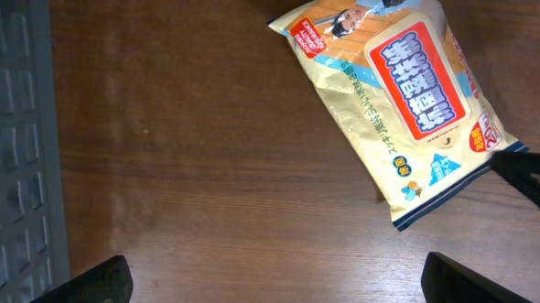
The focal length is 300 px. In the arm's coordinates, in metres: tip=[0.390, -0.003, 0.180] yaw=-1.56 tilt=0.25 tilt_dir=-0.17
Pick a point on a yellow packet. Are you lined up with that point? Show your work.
Yellow packet: pixel (376, 48)
Going straight down, the gripper lands at: (269, 159)
Gap right in the picture ≈ 0.084 m
Gap up in the picture ≈ 0.095 m
Picture right, in the arm's axes = (cos(yaw), sin(yaw)) = (cos(-1.56), sin(-1.56)) = (0.011, -1.000)
Picture up, in the arm's axes = (-sin(yaw), cos(yaw)) = (1.000, 0.011)
Move = gap right * picture right + gap up * picture up = 0.084 * (0.011, -1.000) + 0.095 * (1.000, 0.011) = (0.096, -0.083) m
Goal = tip + move = (0.390, -0.003) + (0.096, -0.083) = (0.486, -0.086) m
Distance to move = sqrt(0.096^2 + (-0.083)^2) = 0.127 m
Lined up (within 0.02 m)? 0.127 >= 0.02, so no
